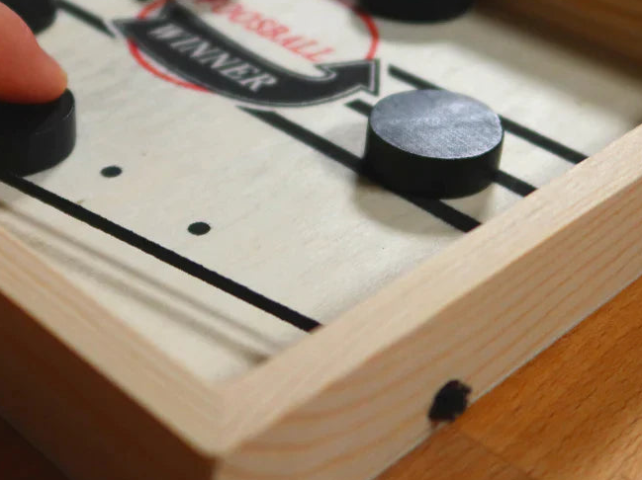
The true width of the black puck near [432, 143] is 28 mm.
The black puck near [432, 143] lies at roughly 352 mm from the camera.
